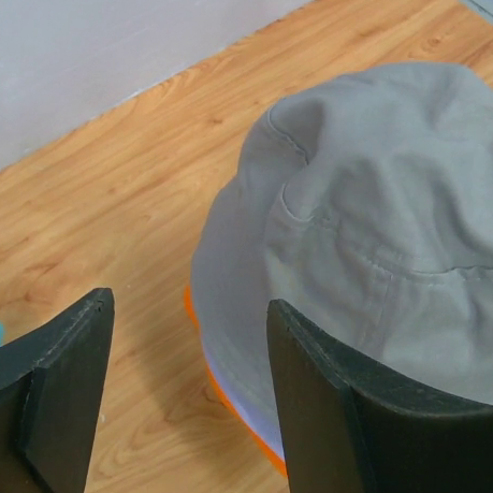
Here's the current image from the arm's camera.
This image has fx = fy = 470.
* **the grey hat horizontal offset from tool tip:** 8.8 centimetres to the right
* **the grey hat offset from fingertips along pointing direction:** 4.1 centimetres
